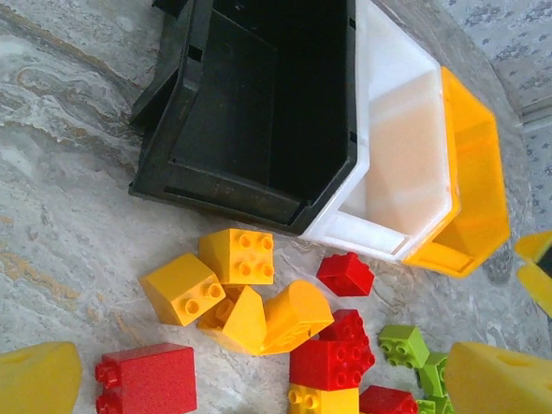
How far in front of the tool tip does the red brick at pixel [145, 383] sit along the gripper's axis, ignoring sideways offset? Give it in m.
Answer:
0.056 metres
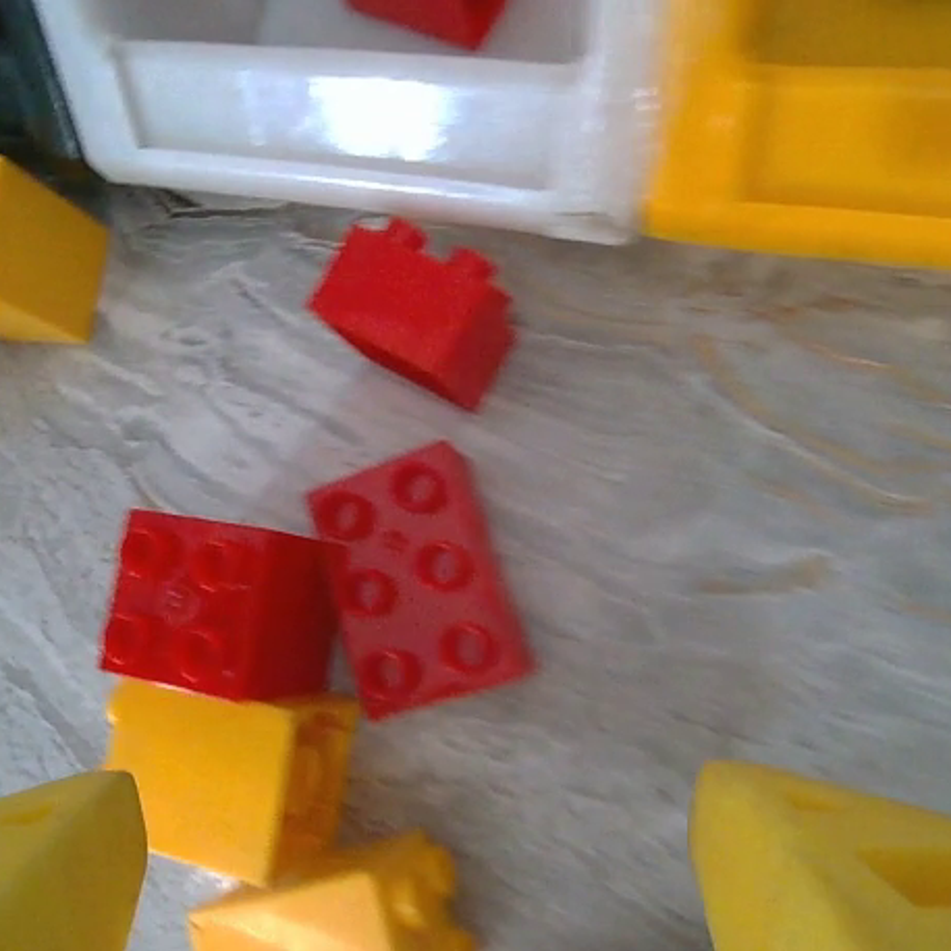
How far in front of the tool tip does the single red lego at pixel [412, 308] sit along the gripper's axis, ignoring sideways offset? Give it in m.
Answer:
0.083 metres
